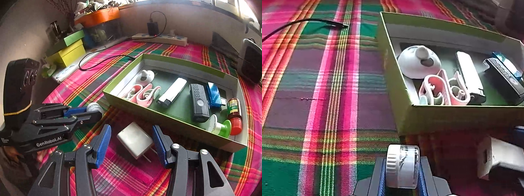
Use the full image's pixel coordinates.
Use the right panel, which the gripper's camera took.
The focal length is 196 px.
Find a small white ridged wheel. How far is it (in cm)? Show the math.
Location: (402, 165)
Endpoints: (385, 165), (419, 167)
Apparent size = √((419 − 385)² + (167 − 165)²) = 34 px
Actual size ≈ 1.9 cm
Distance = focal length × actual size ÷ apparent size = 196 × 1.9 ÷ 34 = 11.0 cm
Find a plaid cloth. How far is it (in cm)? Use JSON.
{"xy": [273, 119], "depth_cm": 13.3}
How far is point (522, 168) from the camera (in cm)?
10.1
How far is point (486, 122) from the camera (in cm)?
16.0
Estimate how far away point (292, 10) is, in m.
0.251
